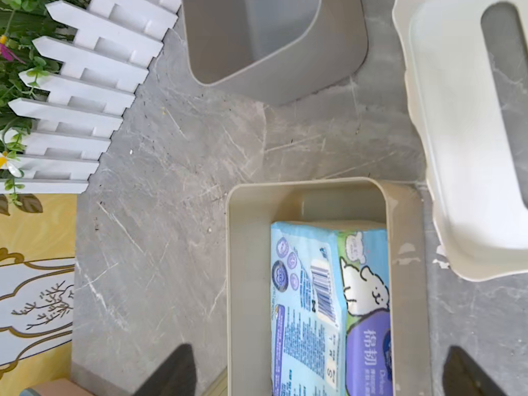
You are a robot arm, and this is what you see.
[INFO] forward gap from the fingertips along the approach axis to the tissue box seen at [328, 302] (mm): 88
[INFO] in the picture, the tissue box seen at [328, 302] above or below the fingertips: above
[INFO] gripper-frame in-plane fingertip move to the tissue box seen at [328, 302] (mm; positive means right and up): 10, -70
